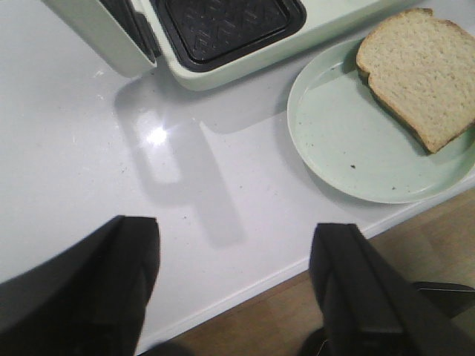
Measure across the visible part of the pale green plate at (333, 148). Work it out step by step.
Real size: about 17.8 cm
Edge pixels: (298, 74), (445, 191)
Size in pixels = sqrt((445 - 298)^2 + (191 - 74)^2) = 188 px
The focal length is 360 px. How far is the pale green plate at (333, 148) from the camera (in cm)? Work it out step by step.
Depth = focal length * real size / size in pixels = 360 * 17.8 / 188 = 34.1 cm
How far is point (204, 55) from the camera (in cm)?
35.5
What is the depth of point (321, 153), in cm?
36.3
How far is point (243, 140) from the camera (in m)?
0.38
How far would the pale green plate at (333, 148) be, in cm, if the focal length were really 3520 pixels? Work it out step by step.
Depth = focal length * real size / size in pixels = 3520 * 17.8 / 188 = 333.3 cm
